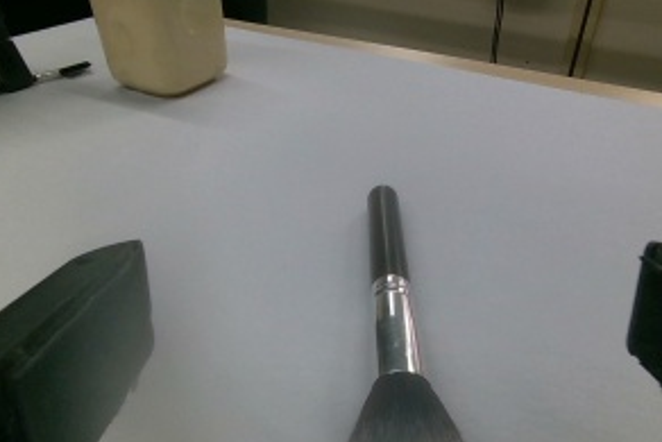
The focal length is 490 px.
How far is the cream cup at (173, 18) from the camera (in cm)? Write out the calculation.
Actual size ≈ 9.7 cm
Edges: (98, 28), (222, 13)
Size in pixels = √((222 − 98)² + (28 − 13)²) = 125 px
Distance from the camera = focal length × actual size ÷ size in pixels = 490 × 9.7 ÷ 125 = 38.0 cm
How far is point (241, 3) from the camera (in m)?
1.35
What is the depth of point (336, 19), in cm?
165.7
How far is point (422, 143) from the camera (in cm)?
33.7
